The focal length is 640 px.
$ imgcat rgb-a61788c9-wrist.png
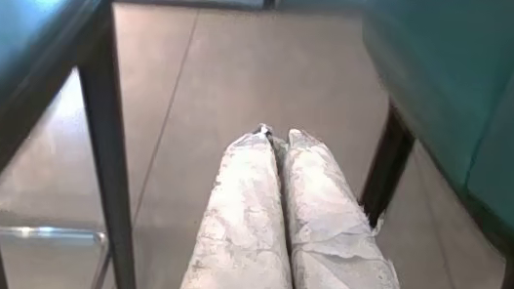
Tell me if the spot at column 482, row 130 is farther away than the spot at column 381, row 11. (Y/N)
N
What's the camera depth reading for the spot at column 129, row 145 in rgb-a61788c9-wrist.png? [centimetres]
approx. 149 cm
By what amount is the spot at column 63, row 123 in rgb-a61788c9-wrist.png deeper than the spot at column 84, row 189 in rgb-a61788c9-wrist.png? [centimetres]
approx. 22 cm
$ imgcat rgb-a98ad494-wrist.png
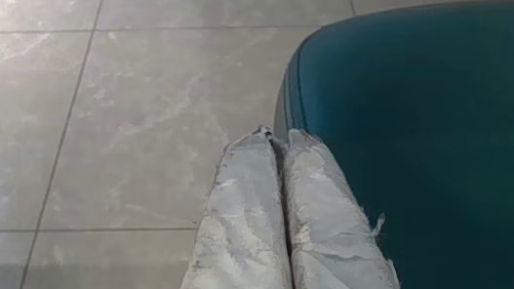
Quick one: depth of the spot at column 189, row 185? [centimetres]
approx. 110 cm
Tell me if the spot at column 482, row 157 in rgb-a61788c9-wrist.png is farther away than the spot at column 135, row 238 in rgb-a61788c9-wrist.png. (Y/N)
N
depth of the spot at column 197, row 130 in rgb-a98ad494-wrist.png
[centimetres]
approx. 121 cm
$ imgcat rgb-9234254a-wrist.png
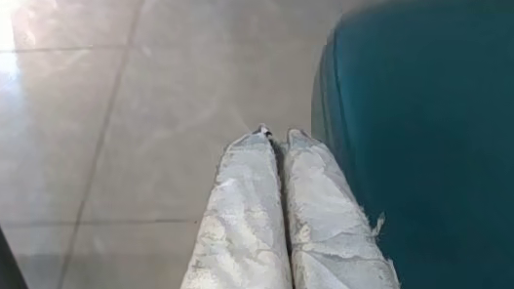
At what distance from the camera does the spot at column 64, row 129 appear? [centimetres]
approx. 132 cm
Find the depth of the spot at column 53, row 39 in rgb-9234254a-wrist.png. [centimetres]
approx. 161 cm
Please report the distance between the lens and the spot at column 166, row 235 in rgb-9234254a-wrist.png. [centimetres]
approx. 107 cm
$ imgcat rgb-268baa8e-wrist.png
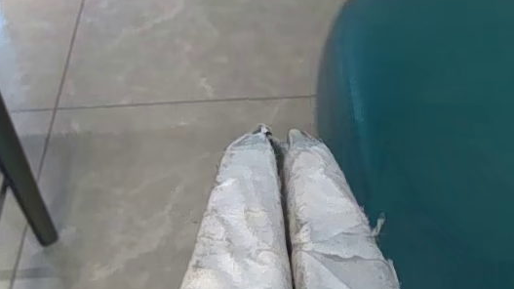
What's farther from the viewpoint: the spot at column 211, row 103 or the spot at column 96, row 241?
the spot at column 211, row 103
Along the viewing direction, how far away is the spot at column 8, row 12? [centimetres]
approx. 145 cm
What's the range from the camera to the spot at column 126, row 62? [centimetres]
approx. 130 cm
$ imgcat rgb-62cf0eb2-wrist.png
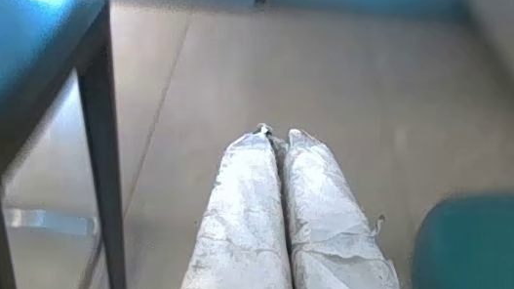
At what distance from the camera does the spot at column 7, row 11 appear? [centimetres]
approx. 71 cm
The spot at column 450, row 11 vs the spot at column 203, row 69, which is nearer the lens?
the spot at column 203, row 69
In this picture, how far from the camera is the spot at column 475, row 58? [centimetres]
approx. 212 cm
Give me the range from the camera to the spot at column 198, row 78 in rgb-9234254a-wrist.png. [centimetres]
approx. 144 cm
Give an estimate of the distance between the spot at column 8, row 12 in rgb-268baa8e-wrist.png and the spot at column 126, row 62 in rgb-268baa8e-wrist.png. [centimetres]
approx. 37 cm
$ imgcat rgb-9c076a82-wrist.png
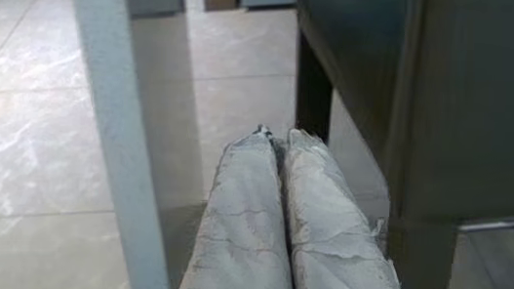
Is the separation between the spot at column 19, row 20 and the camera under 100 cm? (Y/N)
N
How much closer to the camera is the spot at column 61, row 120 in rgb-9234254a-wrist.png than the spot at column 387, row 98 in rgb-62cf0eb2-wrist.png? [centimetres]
51 cm
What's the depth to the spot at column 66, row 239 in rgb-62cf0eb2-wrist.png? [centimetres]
approx. 124 cm
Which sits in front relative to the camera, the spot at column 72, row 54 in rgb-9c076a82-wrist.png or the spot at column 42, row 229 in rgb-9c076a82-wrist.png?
the spot at column 42, row 229 in rgb-9c076a82-wrist.png
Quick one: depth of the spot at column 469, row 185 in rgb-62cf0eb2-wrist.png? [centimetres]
approx. 153 cm
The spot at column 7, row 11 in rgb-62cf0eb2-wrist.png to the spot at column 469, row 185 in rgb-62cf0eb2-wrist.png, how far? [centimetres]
approx. 116 cm
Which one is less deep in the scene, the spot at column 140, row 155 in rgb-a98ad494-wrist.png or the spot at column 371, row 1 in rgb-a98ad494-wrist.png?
the spot at column 140, row 155 in rgb-a98ad494-wrist.png
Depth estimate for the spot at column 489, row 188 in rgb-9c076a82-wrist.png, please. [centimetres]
approx. 41 cm
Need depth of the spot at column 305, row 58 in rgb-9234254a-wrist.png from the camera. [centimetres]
approx. 149 cm
